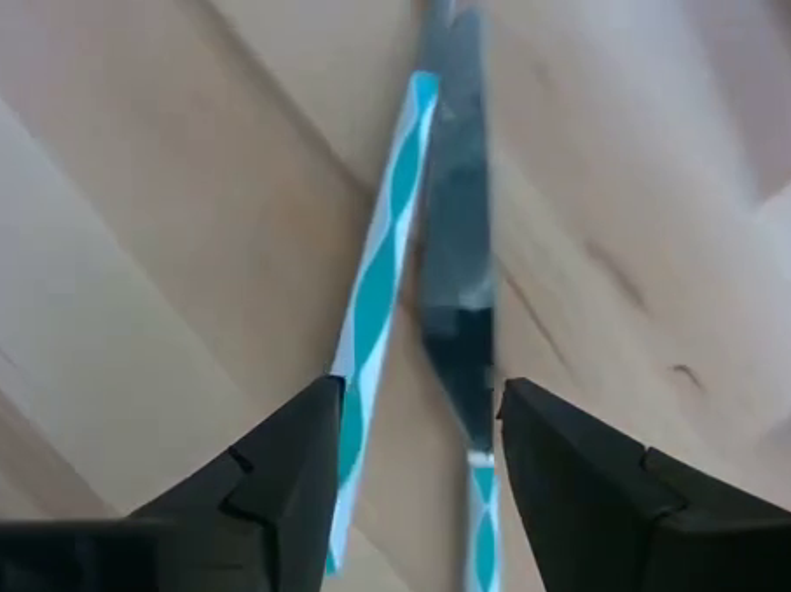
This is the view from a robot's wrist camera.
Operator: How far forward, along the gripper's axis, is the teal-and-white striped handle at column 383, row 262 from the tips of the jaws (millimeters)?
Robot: 36 millimeters
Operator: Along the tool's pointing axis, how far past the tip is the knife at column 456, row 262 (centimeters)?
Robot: 4.0 centimeters
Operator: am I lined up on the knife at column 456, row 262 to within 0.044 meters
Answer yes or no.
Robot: Yes
